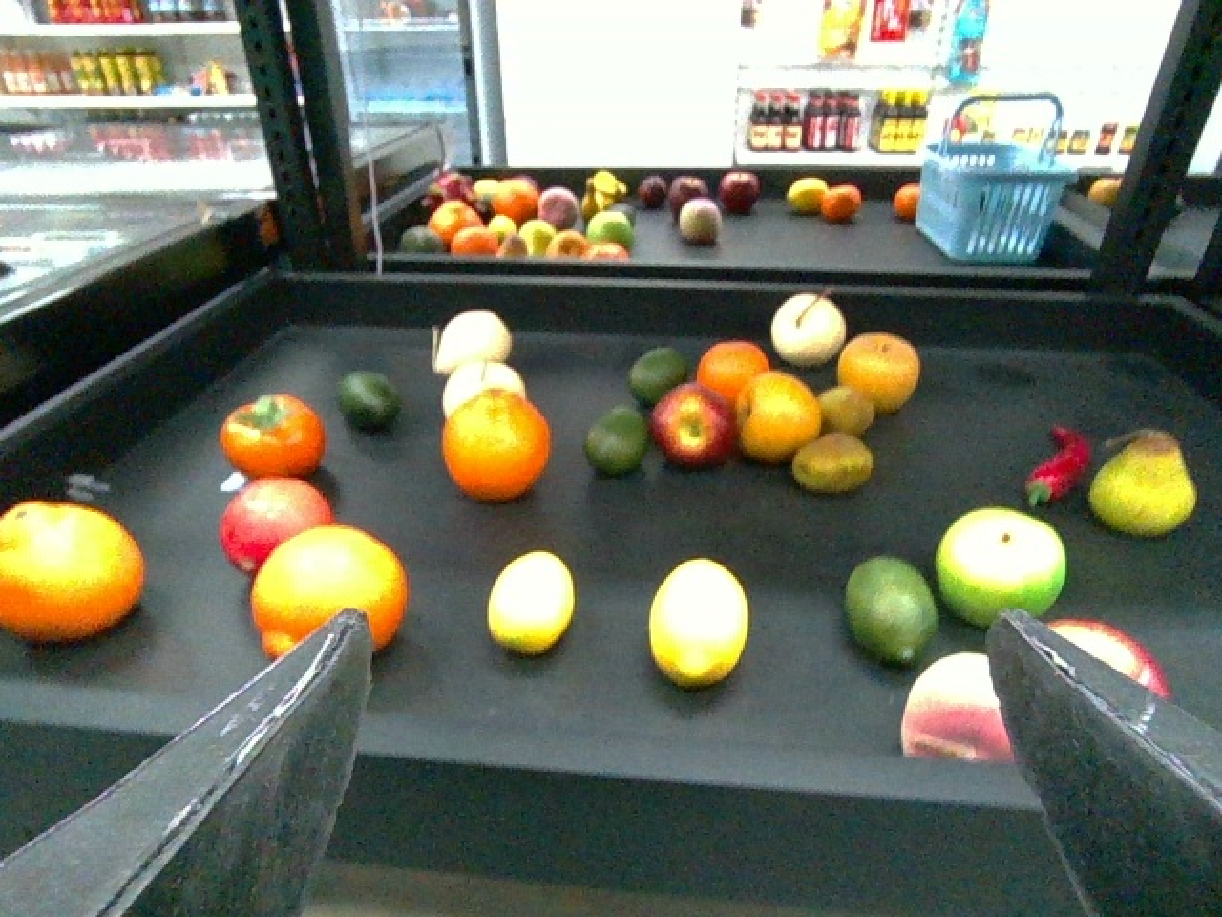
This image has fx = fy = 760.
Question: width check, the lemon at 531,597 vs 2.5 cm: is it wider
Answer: Yes.

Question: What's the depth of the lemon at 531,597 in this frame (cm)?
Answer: 52.4 cm.

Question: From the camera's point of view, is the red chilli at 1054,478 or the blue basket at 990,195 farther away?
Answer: The blue basket.

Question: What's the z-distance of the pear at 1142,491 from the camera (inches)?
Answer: 24.7 in.

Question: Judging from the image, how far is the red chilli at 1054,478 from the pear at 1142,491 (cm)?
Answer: 6.9 cm.

